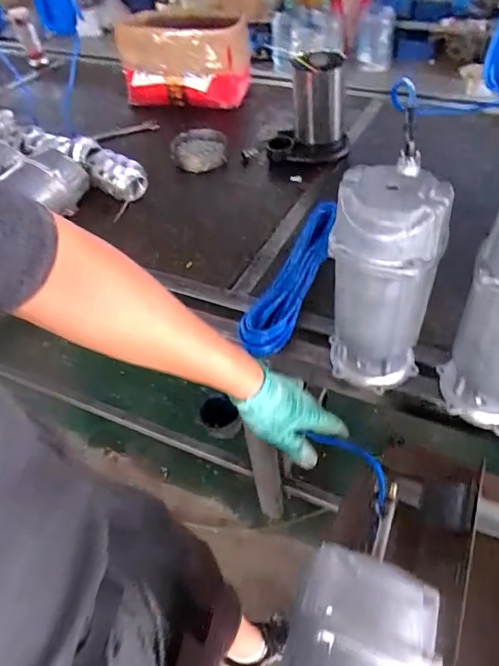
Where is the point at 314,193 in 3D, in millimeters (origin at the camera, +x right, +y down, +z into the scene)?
(151, -323, 1054)

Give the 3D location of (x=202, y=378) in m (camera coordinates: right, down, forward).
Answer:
(-0.050, 0.050, 0.516)

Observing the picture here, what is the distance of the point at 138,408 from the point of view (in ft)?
5.22

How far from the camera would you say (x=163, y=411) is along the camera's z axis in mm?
1593

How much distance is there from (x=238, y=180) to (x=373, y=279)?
729mm

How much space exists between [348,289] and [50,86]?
6.275ft

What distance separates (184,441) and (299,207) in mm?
783

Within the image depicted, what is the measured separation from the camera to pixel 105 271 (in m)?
0.45

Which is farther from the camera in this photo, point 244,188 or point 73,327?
point 244,188

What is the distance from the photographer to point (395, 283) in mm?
512

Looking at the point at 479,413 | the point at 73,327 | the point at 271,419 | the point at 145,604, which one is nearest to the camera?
the point at 145,604

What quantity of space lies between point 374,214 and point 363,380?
0.28 metres

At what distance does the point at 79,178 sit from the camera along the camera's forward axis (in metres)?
1.11

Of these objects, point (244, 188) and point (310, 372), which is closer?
point (310, 372)

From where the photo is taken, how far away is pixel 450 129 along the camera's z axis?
3.973 feet

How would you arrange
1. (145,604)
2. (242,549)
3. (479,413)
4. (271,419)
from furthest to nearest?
1. (242,549)
2. (479,413)
3. (271,419)
4. (145,604)

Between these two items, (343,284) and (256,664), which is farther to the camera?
(256,664)

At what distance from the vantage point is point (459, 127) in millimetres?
1192

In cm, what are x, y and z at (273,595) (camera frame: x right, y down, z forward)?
(6.8, 71.3, 125.4)

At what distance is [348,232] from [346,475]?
86.2cm

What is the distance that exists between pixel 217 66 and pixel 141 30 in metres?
0.22

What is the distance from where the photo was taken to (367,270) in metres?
0.52

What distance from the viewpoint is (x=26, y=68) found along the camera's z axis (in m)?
2.00
